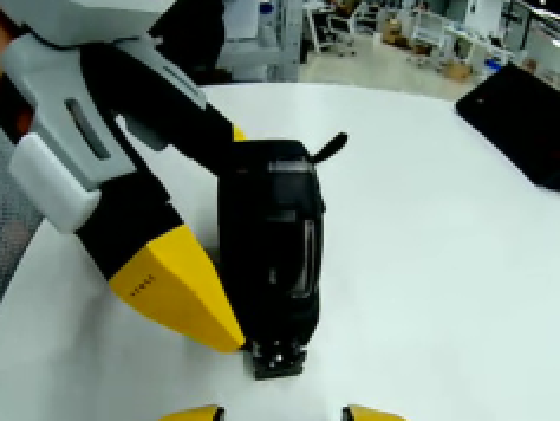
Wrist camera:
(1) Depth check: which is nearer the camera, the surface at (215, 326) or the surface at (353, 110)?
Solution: the surface at (215, 326)
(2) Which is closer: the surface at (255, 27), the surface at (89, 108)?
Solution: the surface at (89, 108)
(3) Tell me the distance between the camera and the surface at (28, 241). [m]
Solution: 0.228 metres
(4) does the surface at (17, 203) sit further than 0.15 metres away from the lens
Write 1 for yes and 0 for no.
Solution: 1
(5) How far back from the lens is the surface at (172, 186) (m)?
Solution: 0.273 metres
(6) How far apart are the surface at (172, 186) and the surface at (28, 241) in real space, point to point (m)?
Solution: 0.147 metres
